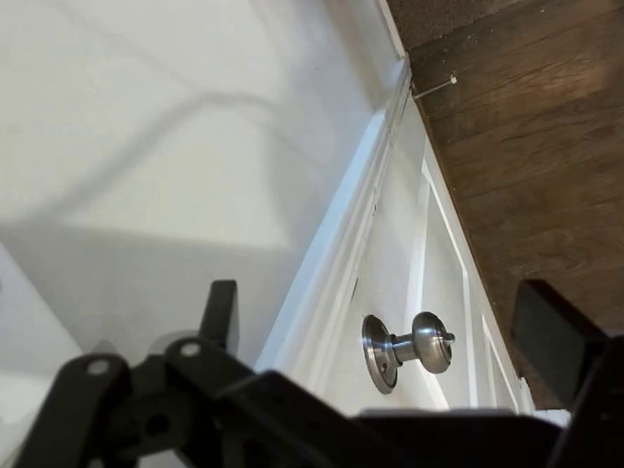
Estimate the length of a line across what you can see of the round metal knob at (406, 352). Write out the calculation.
Actual size ≈ 7.0 cm
Edge pixels: (365, 354), (451, 350)
Apparent size = √((451 − 365)² + (354 − 350)²) = 86 px
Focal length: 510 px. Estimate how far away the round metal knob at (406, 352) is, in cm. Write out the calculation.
Depth = focal length × actual size ÷ apparent size = 510 × 7.0 ÷ 86 = 41.5 cm
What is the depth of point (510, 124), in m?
1.263
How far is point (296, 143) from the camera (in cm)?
40.9
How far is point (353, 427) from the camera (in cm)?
8.4
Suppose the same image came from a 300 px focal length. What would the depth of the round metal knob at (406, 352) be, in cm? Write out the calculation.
Depth = focal length × actual size ÷ apparent size = 300 × 7.0 ÷ 86 = 24.4 cm
